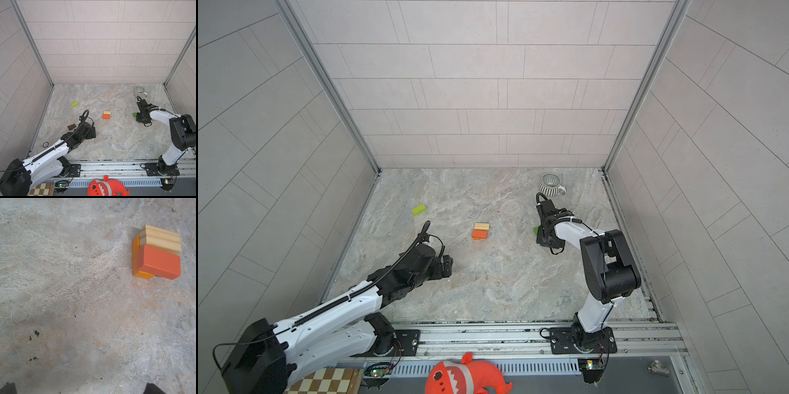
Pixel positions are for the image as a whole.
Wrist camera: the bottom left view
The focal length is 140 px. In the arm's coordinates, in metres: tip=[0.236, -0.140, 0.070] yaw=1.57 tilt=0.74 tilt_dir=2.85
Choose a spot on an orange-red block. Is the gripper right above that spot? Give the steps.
Orange-red block: pixel (158, 265)
Going straight down, the gripper lands at: (64, 374)
Error right in the picture ~ 0.121 m
Error up in the picture ~ 0.127 m
Picture right, in the arm's axes = (cos(yaw), sin(yaw)) = (cos(1.57), sin(1.57)) = (0.001, 1.000)
Picture up, in the arm's axes = (-sin(yaw), cos(yaw)) = (-1.000, 0.001)
Move = error right * picture right + error up * picture up = 0.121 * (0.001, 1.000) + 0.127 * (-1.000, 0.001) = (-0.127, 0.121) m
Target = tip + move = (0.236, -0.140) + (-0.127, 0.121) = (0.109, -0.019) m
Length of the move = sqrt((-0.127)**2 + 0.121**2) = 0.175 m
Lined up (within 0.02 m)? 0.175 >= 0.02, so no
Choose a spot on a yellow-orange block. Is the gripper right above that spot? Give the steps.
Yellow-orange block: pixel (137, 255)
Going straight down, the gripper lands at: (64, 374)
Error right in the picture ~ 0.101 m
Error up in the picture ~ 0.148 m
Picture right, in the arm's axes = (cos(yaw), sin(yaw)) = (cos(1.57), sin(1.57)) = (0.001, 1.000)
Picture up, in the arm's axes = (-sin(yaw), cos(yaw)) = (-1.000, 0.001)
Move = error right * picture right + error up * picture up = 0.101 * (0.001, 1.000) + 0.148 * (-1.000, 0.001) = (-0.148, 0.101) m
Target = tip + move = (0.236, -0.140) + (-0.148, 0.101) = (0.088, -0.039) m
Length of the move = sqrt((-0.148)**2 + 0.101**2) = 0.179 m
Lined up (within 0.02 m)? 0.179 >= 0.02, so no
